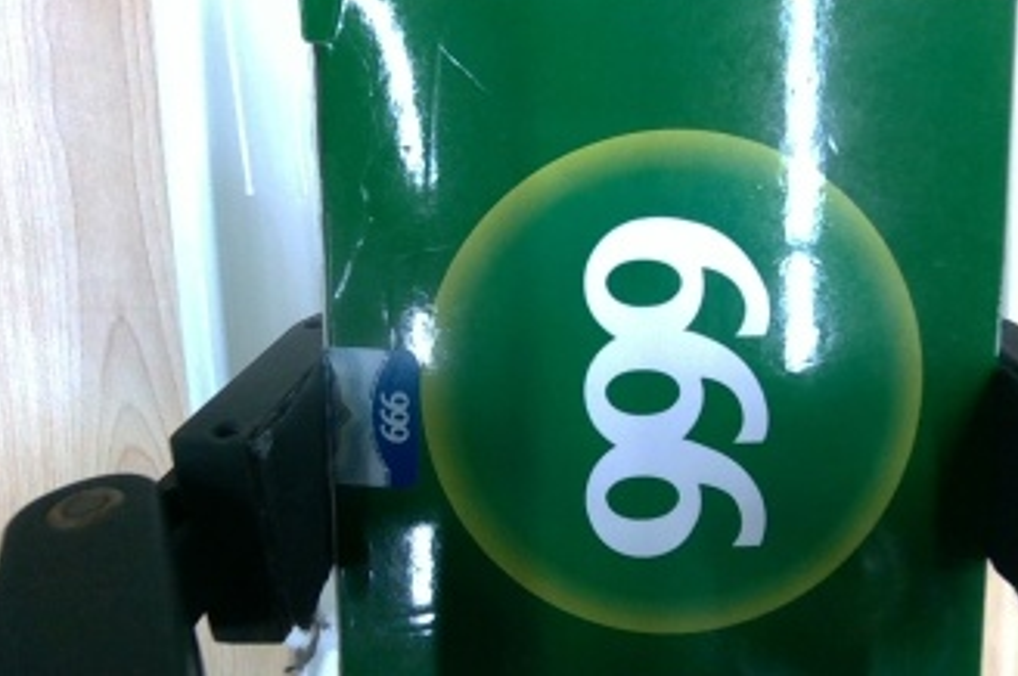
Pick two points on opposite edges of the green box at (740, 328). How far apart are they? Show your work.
Actual size ≈ 7.5 cm
Opposite edges: (330, 328), (994, 328)
Apparent size = 994 - 330 = 664 px
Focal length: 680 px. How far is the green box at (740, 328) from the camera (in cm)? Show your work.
Distance from the camera = focal length · actual size / apparent size = 680 · 7.5 / 664 = 7.7 cm
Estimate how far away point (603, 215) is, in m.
0.072
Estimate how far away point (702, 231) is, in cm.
7.2
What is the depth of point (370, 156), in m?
0.071
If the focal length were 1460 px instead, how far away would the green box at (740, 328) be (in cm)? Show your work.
Distance from the camera = focal length · actual size / apparent size = 1460 · 7.5 / 664 = 16.5 cm
